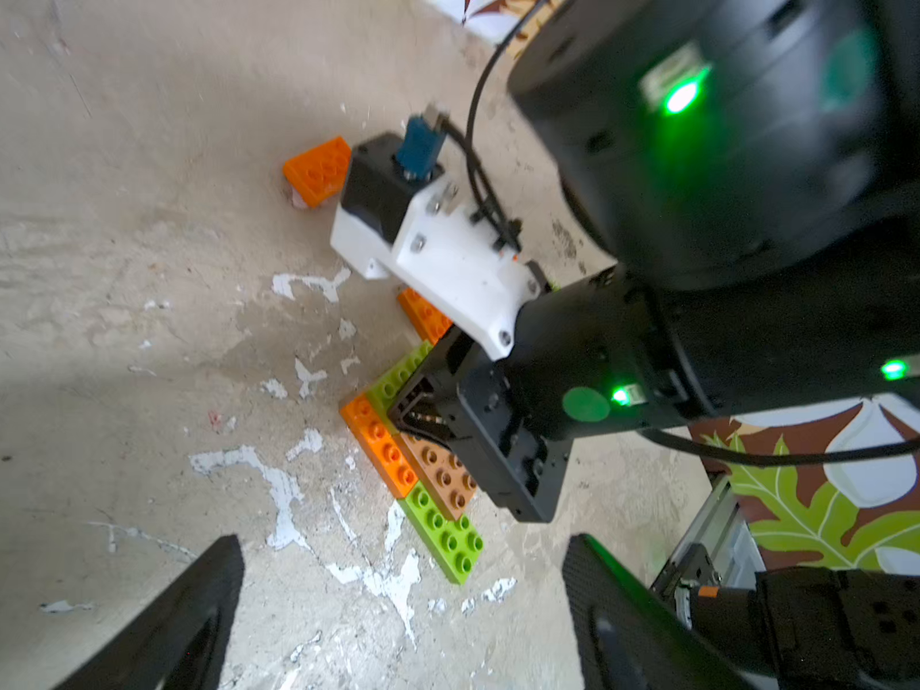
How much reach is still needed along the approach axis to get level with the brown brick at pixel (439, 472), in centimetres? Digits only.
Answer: 12.0
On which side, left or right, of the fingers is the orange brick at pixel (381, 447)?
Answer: left
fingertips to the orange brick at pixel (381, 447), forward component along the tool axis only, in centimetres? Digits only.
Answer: 12.2
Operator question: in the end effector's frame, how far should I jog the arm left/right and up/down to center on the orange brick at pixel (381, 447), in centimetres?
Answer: left: 1.7, then down: 7.5
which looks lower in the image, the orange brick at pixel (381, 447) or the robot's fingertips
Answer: the robot's fingertips
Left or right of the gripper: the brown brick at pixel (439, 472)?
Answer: right
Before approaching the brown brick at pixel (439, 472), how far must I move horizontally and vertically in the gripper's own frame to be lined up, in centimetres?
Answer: right: 1.9, then down: 9.2
